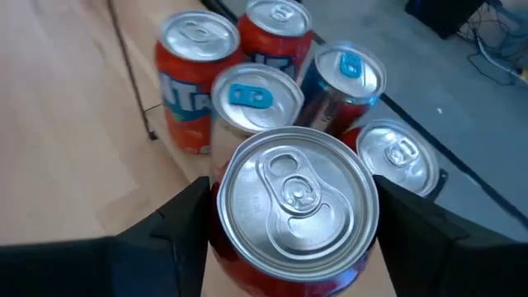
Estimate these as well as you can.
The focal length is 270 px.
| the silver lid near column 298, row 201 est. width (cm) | 5 |
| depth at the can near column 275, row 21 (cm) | 21 |
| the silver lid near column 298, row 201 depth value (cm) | 9 |
